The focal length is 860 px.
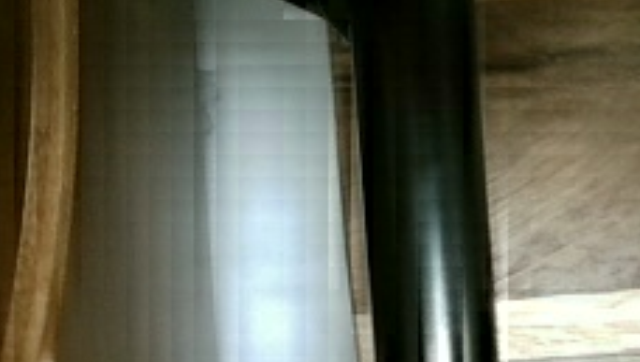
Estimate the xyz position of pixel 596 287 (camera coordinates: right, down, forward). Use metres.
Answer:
(0.066, 0.026, 0.202)

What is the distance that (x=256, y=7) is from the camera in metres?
0.22

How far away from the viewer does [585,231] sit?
20.3 centimetres

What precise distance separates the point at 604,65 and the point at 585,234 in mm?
41

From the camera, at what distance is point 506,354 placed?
0.668ft

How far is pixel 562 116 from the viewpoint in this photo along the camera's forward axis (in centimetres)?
20.6

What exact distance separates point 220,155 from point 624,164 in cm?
9.9

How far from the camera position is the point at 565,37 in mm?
207

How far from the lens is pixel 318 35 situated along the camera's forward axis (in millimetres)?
217

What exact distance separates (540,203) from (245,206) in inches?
2.86

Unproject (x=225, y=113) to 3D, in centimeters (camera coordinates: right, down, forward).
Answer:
(-2.3, -1.7, 21.9)

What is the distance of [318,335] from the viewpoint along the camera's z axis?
0.22 meters

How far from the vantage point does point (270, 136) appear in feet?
0.72

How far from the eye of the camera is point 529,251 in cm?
20.4

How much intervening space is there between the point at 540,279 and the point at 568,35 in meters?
0.06

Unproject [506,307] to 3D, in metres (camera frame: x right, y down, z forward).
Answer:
(0.045, 0.030, 0.204)
